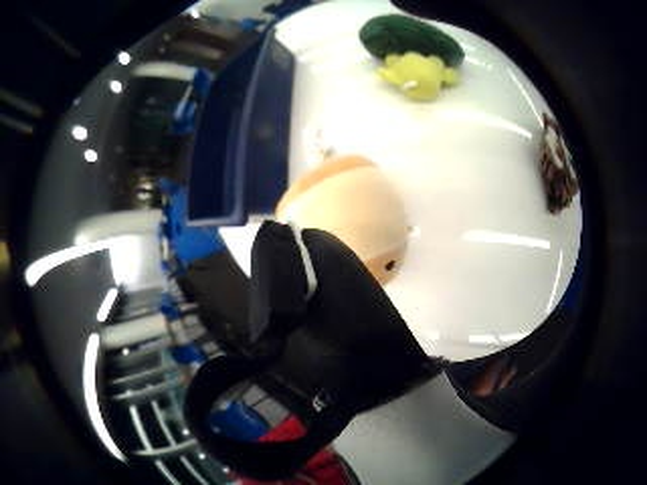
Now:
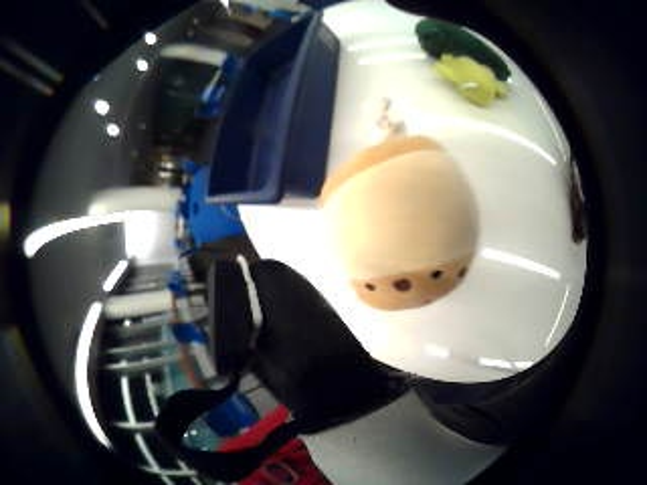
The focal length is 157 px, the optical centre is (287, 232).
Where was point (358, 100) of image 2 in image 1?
[311, 114]
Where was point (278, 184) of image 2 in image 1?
[242, 208]
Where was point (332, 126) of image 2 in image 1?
[289, 142]
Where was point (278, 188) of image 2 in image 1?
[242, 212]
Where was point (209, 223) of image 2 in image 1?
[191, 241]
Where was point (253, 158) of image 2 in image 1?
[225, 177]
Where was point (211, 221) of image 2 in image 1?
[193, 239]
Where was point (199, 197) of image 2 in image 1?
[179, 216]
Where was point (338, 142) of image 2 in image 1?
[296, 157]
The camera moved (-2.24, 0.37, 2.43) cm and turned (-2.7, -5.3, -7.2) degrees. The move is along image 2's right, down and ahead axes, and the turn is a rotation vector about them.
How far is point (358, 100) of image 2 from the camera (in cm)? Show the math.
In image 1: (311, 114)
Lens distortion: too large to triangulate
Estimated depth ≈ 16.3 cm
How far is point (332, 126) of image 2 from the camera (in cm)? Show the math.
In image 1: (289, 142)
Lens distortion: too large to triangulate
Estimated depth ≈ 19.7 cm
